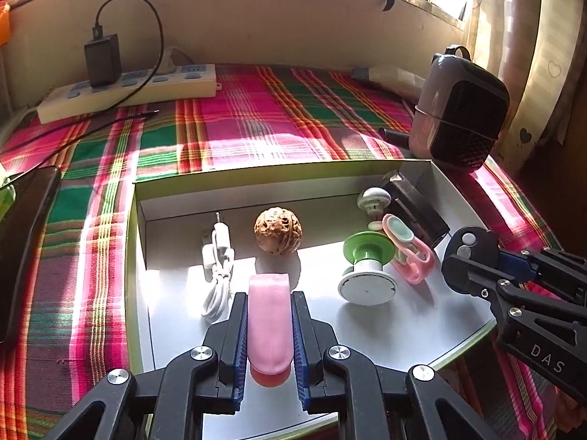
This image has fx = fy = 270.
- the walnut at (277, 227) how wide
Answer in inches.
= 1.1
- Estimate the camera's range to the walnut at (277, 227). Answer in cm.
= 15.5
